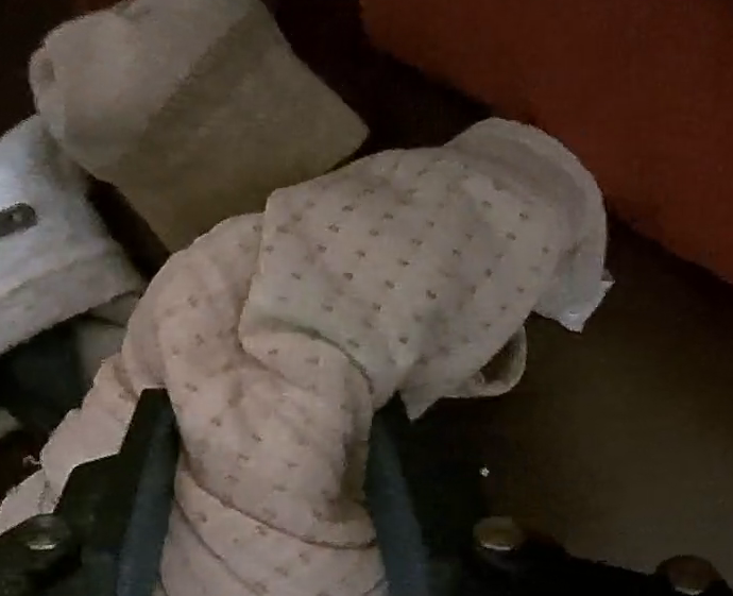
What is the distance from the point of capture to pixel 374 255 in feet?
0.349

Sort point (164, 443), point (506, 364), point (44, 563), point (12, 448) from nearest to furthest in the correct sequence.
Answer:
point (44, 563)
point (164, 443)
point (506, 364)
point (12, 448)

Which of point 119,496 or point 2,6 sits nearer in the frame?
point 119,496

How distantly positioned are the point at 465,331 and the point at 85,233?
9.3cm

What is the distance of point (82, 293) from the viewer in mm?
137

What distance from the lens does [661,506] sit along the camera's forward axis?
5.17 inches

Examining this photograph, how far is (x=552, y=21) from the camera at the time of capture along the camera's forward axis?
0.118 m

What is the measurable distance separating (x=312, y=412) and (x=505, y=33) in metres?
0.084

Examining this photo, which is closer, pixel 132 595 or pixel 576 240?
pixel 132 595

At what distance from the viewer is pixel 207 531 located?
0.093m

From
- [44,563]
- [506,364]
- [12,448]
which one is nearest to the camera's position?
[44,563]

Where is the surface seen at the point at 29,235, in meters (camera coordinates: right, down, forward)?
(-0.080, -0.014, 0.139)

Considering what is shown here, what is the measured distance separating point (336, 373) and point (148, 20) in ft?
0.251

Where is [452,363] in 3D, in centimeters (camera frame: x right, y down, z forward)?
(1.5, 1.1, 11.1)

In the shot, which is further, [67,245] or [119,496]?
[67,245]

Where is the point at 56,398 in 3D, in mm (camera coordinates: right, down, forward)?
(-70, 25, 136)

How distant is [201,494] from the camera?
9.7 centimetres

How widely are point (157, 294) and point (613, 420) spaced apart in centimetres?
10.1

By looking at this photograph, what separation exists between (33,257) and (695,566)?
146mm

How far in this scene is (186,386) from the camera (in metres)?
0.102

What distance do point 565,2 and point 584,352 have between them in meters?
0.075

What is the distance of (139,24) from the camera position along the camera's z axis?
11.2cm

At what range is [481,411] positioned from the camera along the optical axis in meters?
0.143
